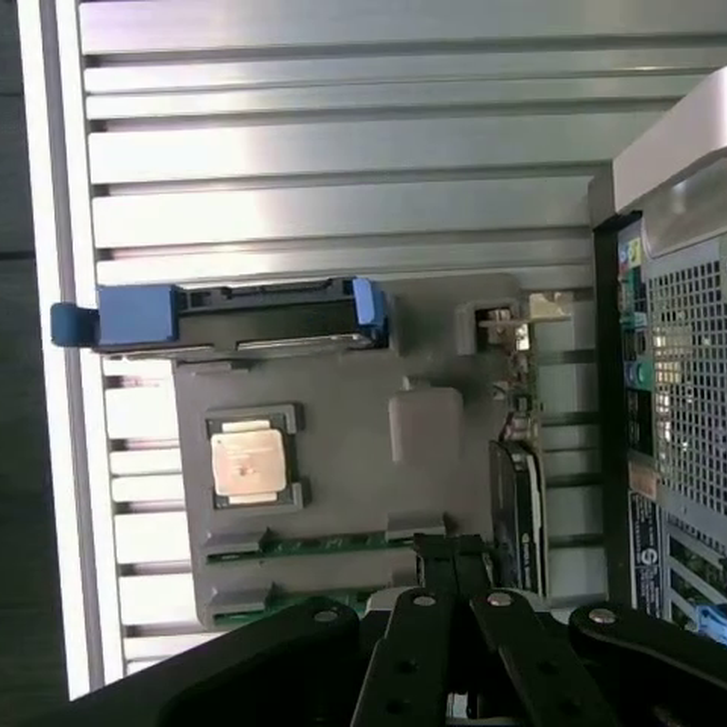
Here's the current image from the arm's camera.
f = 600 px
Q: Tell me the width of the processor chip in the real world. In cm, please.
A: 4.3 cm
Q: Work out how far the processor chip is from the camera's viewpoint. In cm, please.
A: 35.5 cm
